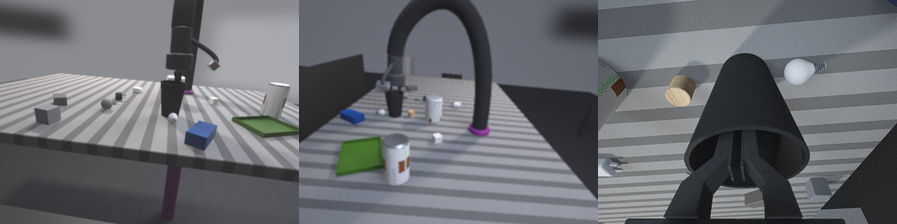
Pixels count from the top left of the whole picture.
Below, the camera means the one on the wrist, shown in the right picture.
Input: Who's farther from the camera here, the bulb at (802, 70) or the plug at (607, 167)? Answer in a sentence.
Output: Comparing the plug at (607, 167) and the bulb at (802, 70), the more distant object is the plug.
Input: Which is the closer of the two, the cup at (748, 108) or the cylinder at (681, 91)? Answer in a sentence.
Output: Depth-wise, of the cup at (748, 108) and the cylinder at (681, 91), the nearer is the cup.
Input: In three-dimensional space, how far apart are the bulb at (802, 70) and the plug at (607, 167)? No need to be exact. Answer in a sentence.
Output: The distance of the bulb at (802, 70) from the plug at (607, 167) is about 0.38 meters.
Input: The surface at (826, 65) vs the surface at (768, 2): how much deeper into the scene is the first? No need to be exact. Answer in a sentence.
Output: The front-to-back separation from the surface at (768, 2) back to the surface at (826, 65) is 0.04 meters.
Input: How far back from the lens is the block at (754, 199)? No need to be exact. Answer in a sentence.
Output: In this image, the depth of the block at (754, 199) is roughly 0.43 meters.
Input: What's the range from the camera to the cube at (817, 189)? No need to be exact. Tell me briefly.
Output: The scene depth at the cube at (817, 189) is 0.37 meters.
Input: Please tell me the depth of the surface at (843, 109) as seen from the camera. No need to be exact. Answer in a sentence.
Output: From the look of it, the surface at (843, 109) is 0.23 meters from the camera.
